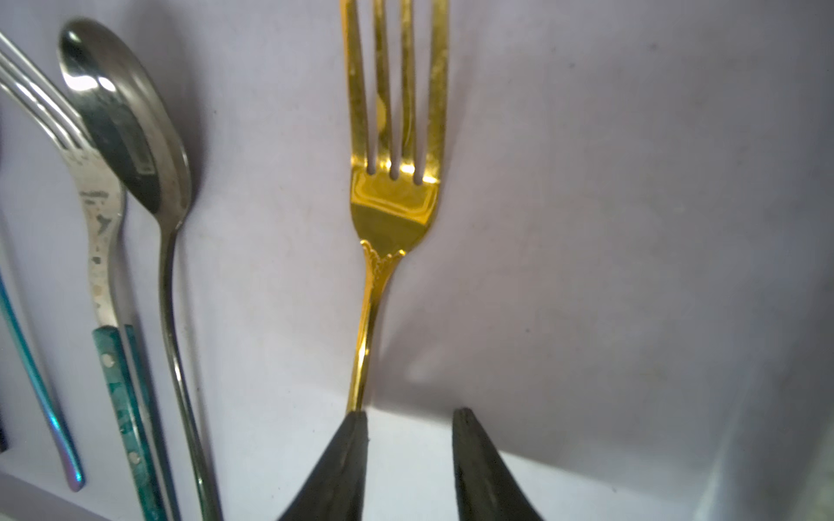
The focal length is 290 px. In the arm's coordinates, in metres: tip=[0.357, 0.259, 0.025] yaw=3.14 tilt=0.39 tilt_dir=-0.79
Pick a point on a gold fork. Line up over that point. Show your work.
Gold fork: at (392, 212)
Spot straight below the gripper: (415, 417)
Gap right in the picture: about -0.006 m
Gap up in the picture: about 0.064 m
Picture right, in the arm's axes = (cos(yaw), sin(yaw)) = (cos(3.14), sin(3.14)) = (-1.000, 0.002)
Picture up, in the arm's axes = (-sin(yaw), cos(yaw)) = (-0.002, -1.000)
Move = gap right * picture right + gap up * picture up = -0.006 * (-1.000, 0.002) + 0.064 * (-0.002, -1.000) = (0.006, -0.064) m
New position = tip + move = (0.357, 0.259) + (0.006, -0.064) = (0.363, 0.195) m
Distance to move = sqrt(0.006^2 + (-0.064)^2) = 0.064 m
Lined up before the move (within 0.02 m)? 0.064 >= 0.02, so no
